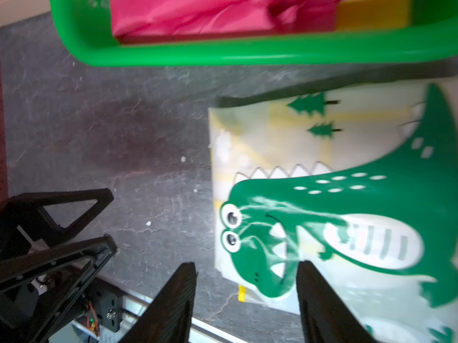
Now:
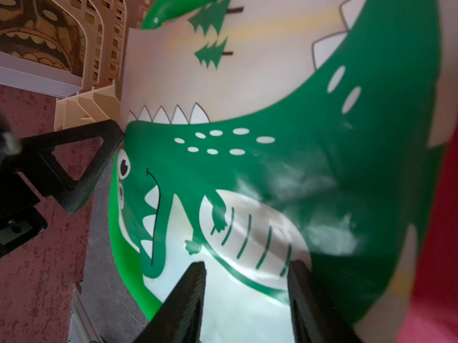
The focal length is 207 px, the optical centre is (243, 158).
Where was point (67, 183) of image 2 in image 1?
moved
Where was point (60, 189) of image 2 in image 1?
moved
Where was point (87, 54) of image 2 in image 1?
out of view
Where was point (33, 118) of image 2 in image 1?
out of view
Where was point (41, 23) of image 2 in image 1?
out of view
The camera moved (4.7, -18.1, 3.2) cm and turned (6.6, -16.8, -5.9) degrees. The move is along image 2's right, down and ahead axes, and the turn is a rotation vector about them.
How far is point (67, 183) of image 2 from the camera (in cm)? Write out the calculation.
Same point in image 1: it moved, so can't triangulate
Estimated depth ≈ 17.6 cm
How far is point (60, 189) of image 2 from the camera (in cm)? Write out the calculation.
Same point in image 1: it moved, so can't triangulate
Estimated depth ≈ 17.3 cm
